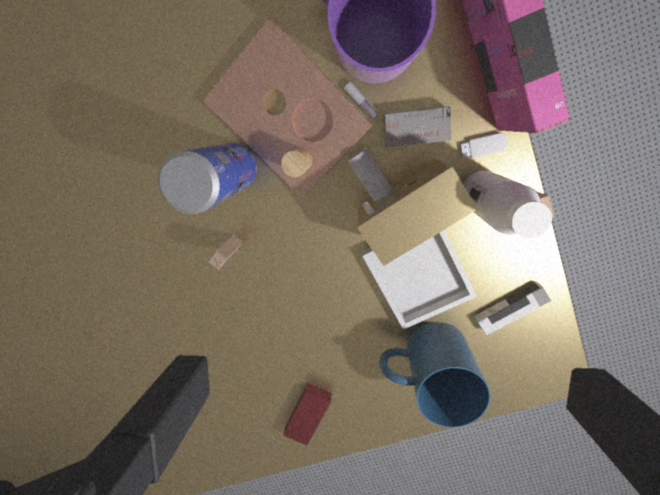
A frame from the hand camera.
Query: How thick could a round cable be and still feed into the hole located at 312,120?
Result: 43 mm.
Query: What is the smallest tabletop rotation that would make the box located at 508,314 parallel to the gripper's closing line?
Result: 35°.
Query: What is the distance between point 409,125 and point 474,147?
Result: 77 mm.
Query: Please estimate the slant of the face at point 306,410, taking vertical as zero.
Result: 90°.
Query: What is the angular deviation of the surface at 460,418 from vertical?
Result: 0°.
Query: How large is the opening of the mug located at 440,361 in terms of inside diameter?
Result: 73 mm.
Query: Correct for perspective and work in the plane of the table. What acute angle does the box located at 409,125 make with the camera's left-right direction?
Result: 6°.
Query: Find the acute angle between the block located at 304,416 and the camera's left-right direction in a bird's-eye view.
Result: 66°.
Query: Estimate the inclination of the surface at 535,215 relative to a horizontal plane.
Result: 0°.
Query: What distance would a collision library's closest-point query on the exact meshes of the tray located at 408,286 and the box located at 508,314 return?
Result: 31 mm.
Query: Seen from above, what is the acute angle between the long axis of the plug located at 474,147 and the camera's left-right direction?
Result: 13°.
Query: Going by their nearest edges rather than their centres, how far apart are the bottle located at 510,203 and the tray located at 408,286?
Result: 33 mm.
